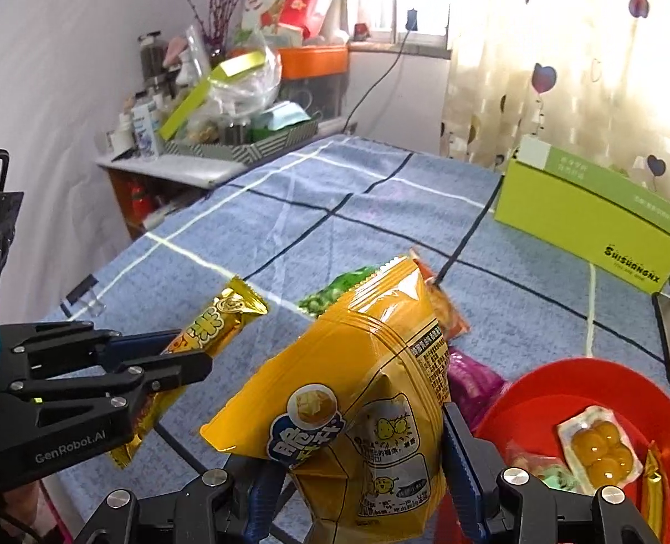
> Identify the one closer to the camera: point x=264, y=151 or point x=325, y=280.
point x=325, y=280
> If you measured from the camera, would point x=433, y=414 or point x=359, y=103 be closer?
point x=433, y=414
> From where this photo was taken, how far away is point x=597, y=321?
around 28.0 cm
